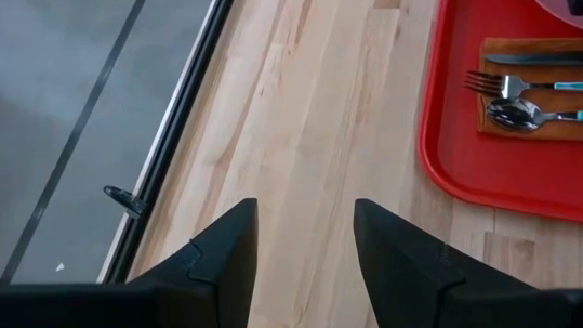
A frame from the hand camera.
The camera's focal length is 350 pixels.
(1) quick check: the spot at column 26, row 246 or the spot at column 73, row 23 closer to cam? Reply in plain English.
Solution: Pretty sure it's the spot at column 26, row 246.
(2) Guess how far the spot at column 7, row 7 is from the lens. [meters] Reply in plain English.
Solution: Estimated at 2.42 meters.
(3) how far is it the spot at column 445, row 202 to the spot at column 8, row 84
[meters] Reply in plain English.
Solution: The distance is about 2.63 meters.
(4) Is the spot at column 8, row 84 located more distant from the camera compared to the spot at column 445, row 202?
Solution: yep
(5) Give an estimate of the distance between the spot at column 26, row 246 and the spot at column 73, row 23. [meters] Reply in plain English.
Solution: Approximately 1.39 meters.
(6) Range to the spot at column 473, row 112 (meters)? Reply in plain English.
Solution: It's 0.41 meters away.
